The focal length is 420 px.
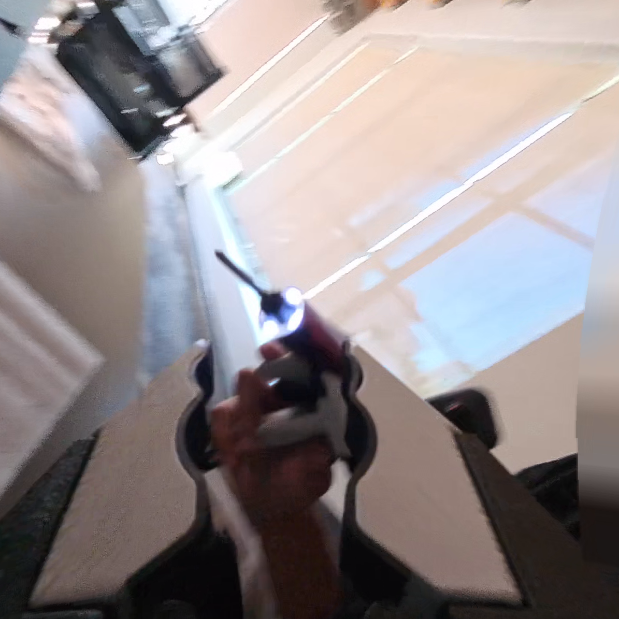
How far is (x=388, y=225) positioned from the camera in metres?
2.778

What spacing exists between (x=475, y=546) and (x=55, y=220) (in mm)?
348

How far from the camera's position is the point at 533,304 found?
71.01 inches

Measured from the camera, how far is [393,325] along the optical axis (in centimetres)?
213.8

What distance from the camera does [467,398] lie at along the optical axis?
0.945ft

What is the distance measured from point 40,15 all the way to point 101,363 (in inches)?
6.51

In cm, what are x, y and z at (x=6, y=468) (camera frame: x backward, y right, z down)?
(-14.3, -11.5, 6.2)

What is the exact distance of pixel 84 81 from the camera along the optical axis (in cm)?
201.8

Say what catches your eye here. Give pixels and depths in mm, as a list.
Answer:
- red screwdriver [312, 333]: 161 mm

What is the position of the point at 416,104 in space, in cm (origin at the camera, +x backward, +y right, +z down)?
(-367.4, 81.4, -150.6)

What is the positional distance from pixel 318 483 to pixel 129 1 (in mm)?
2246

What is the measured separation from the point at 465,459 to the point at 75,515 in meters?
0.076

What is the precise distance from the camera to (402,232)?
2.651m

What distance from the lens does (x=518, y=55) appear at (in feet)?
10.704

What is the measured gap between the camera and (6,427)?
6.12 inches
